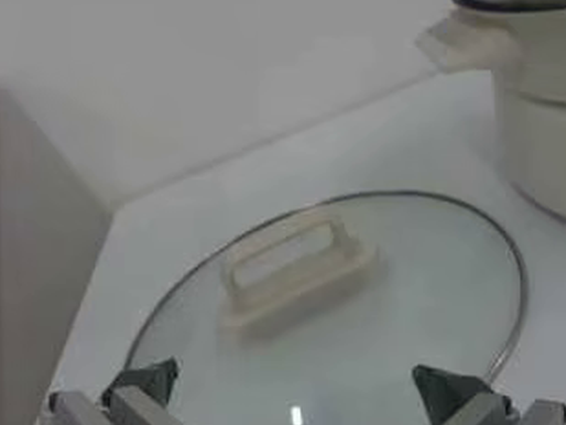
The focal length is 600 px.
**What's the camera depth reading for the spot at (191, 345)?
[A] 26.0 cm
[B] 43.9 cm**
[B] 43.9 cm

**Is the spot at (400, 143) farther from the camera than the spot at (8, 204), or is it the other way around?
[A] the spot at (400, 143)
[B] the spot at (8, 204)**
[B] the spot at (8, 204)

**How far off is the spot at (15, 173) from the spot at (28, 8)?
[A] 13.5 cm
[B] 19.7 cm
[C] 28.9 cm**
[B] 19.7 cm

**The spot at (28, 8) is how far from the camera?
[A] 17.0 cm
[B] 41.3 cm
[C] 64.5 cm
[D] 26.5 cm**
[C] 64.5 cm

